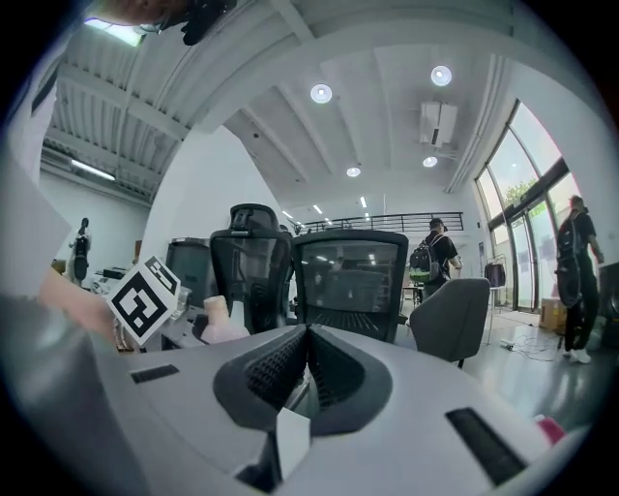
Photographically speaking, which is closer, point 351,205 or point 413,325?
point 413,325

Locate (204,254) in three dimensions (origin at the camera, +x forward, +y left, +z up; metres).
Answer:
(1.016, 0.835, -0.038)

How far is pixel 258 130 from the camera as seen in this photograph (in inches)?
154.92

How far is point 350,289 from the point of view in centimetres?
59.1

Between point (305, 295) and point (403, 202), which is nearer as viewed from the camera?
point (305, 295)

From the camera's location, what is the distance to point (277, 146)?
4.59m

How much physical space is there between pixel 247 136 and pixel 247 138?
0.264 feet

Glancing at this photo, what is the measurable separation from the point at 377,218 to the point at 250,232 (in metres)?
5.92

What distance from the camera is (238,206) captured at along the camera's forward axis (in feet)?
2.38

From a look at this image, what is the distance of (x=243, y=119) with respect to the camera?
3479 mm

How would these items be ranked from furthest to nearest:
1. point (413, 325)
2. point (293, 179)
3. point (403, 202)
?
1. point (293, 179)
2. point (403, 202)
3. point (413, 325)

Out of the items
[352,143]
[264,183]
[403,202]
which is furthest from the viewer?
[403,202]

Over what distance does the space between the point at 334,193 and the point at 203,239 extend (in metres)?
6.07

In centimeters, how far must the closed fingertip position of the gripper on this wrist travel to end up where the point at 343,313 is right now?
57.4

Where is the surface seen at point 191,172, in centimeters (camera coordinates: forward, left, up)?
(126.5, 132.1, 86.0)

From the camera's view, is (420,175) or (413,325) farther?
(420,175)

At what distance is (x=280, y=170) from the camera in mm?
5918

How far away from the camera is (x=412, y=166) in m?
4.75

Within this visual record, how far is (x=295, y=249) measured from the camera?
647mm

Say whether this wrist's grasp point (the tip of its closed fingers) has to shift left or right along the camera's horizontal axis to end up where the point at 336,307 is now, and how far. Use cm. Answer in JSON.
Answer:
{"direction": "right", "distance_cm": 12.5}

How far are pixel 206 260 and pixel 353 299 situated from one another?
43.26 inches

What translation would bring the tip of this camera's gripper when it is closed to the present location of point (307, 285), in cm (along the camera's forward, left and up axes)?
(57.2, 0.5, -11.6)

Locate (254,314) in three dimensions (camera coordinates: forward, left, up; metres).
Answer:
(0.743, 0.304, -0.359)

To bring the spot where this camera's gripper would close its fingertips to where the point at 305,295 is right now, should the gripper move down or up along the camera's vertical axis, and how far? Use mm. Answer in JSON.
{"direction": "down", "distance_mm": 174}

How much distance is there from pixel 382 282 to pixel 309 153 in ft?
19.63

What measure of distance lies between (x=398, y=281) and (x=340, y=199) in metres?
6.24

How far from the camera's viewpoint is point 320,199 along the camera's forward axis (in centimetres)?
644.3
